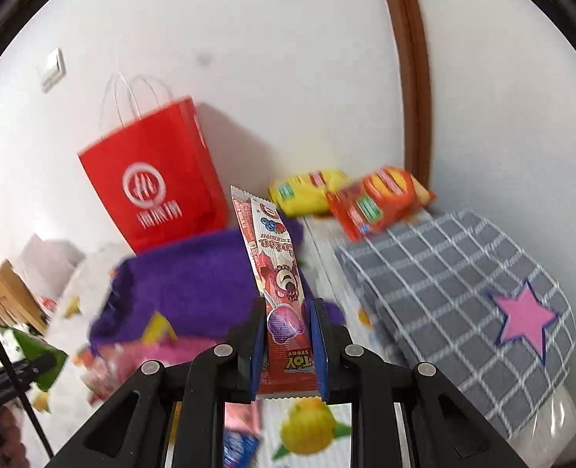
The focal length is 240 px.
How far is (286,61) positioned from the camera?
38.9cm

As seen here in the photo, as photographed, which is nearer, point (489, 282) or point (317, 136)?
point (489, 282)

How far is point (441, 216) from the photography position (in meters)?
0.34

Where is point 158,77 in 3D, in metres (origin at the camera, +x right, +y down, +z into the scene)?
(-0.258, -0.317, 0.353)

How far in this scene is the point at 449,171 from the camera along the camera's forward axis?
0.45m

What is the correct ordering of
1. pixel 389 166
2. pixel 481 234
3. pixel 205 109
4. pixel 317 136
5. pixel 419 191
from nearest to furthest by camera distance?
1. pixel 481 234
2. pixel 419 191
3. pixel 205 109
4. pixel 317 136
5. pixel 389 166

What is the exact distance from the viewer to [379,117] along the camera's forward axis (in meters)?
0.49

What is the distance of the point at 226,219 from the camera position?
1.603ft

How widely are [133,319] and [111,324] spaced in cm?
4.1

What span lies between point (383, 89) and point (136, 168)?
0.54 metres

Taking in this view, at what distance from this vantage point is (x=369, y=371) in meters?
0.06

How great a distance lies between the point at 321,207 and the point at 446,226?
0.23 meters

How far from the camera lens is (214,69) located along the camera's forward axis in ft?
1.23

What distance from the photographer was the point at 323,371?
6.8 cm

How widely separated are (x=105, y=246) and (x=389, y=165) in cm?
81.9

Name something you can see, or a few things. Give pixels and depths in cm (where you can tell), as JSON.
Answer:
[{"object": "pink star", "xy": [525, 318]}, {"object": "long red lollipop packet", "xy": [276, 286], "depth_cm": 11.5}, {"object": "orange packet", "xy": [377, 201], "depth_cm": 37.5}, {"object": "yellow packet", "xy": [307, 191], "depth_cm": 45.3}]

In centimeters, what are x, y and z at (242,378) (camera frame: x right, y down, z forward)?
(-1.5, 4.5, 6.5)

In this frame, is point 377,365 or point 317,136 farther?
point 317,136
